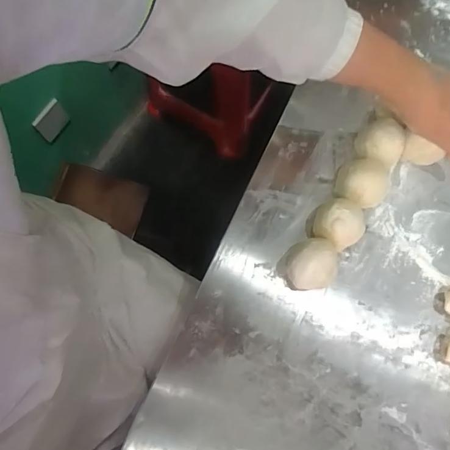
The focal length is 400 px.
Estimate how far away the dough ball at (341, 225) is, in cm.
44.6
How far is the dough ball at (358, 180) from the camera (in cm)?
45.9
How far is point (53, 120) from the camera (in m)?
1.014
